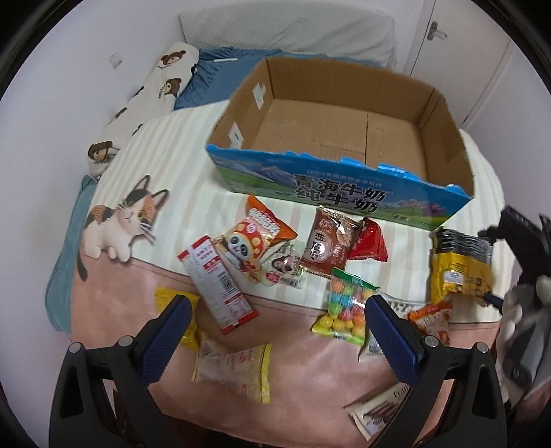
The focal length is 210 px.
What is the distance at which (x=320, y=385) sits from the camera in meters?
0.230

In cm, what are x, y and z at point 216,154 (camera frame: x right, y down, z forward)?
(-7.1, -9.3, 23.5)

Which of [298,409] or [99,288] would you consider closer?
[298,409]

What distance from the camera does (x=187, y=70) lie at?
94.9cm

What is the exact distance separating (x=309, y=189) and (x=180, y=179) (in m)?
0.220

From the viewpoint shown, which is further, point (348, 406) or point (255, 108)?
point (255, 108)

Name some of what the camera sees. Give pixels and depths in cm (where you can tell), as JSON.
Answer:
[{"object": "bed", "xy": [302, 376], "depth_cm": 23.8}, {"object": "open blue-sided cardboard box", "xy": [444, 113]}, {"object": "clear yellow-edged snack pouch", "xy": [232, 371]}, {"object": "red-and-white flat box", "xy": [216, 279], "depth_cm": 28.3}]

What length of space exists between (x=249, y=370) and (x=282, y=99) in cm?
49.3

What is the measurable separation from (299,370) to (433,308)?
201 millimetres

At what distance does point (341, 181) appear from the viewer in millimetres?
228

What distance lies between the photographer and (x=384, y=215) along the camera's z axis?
271 mm

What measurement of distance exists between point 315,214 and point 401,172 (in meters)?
0.139

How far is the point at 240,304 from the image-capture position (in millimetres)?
274

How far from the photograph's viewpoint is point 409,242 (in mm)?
267

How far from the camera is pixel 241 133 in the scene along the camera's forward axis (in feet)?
0.986

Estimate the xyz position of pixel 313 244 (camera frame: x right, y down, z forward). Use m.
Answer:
(0.052, 0.016, 0.283)

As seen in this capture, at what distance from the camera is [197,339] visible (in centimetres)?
26.1
